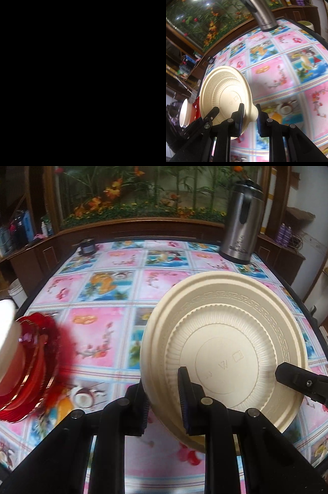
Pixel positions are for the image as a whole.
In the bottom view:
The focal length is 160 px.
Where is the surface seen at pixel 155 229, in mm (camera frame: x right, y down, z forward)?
(-65, -796, 1048)

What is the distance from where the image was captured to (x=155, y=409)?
0.280 feet

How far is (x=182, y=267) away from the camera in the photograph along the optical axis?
0.405 m

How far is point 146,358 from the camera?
0.312ft

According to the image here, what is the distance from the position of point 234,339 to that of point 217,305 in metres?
0.038

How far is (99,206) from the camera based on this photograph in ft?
2.862

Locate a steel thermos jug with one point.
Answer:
(243, 221)

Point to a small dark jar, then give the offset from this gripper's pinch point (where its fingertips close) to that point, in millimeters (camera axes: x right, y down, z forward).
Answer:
[87,247], offset (-267, -327, 312)

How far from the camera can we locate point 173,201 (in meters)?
0.927

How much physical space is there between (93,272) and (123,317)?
0.712 feet

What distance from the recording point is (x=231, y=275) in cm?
12.3

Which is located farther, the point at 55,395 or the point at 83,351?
the point at 83,351

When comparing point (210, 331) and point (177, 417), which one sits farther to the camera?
point (210, 331)

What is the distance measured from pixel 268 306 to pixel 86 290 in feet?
1.186

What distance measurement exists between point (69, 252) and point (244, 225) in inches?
26.03

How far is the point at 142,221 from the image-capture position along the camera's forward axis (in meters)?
0.990

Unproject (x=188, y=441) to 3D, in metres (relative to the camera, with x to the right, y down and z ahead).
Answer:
(0.015, 0.071, 0.079)

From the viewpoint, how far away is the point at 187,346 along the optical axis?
5.52 inches

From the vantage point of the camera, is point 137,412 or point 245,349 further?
point 245,349
